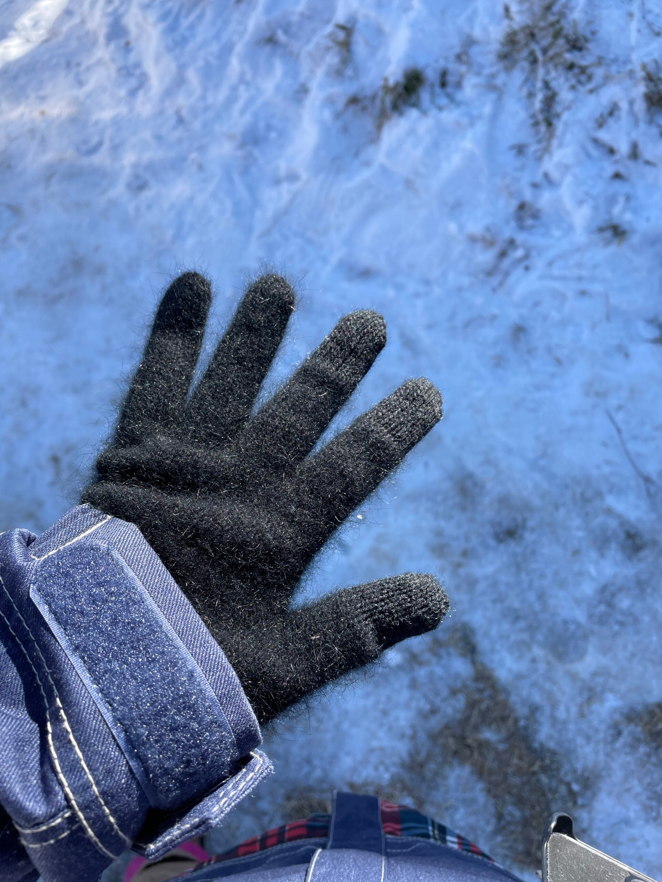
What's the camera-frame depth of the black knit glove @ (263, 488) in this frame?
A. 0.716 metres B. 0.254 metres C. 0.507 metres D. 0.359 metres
D

